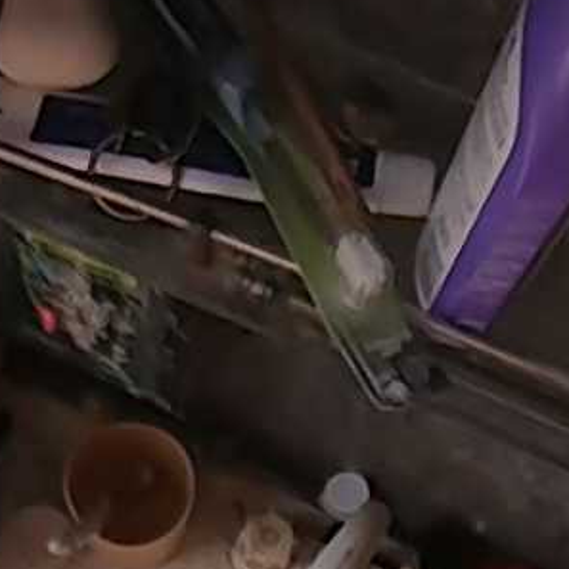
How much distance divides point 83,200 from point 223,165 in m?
0.05

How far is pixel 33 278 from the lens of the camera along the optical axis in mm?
528

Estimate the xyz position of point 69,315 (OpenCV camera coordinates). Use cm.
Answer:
(-10.3, 1.5, 53.1)

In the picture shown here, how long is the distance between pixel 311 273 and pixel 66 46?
125 mm

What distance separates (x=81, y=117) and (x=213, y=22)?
0.06 metres

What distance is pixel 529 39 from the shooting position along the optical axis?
0.28 meters

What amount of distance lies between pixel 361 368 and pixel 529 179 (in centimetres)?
8.5

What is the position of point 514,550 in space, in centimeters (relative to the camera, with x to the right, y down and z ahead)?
(16.0, 18.7, 78.9)

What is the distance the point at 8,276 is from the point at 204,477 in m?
0.38

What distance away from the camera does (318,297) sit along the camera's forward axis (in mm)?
359

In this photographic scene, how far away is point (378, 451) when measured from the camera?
2.465 feet

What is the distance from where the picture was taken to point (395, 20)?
0.44 m

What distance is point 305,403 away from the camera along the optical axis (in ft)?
2.46

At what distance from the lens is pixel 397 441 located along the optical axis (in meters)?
0.72

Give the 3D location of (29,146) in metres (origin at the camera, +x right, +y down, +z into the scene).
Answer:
(-0.091, -0.049, 0.399)

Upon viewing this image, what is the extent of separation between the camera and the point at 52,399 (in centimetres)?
86.1

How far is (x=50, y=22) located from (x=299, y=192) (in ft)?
0.36

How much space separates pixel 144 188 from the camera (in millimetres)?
394
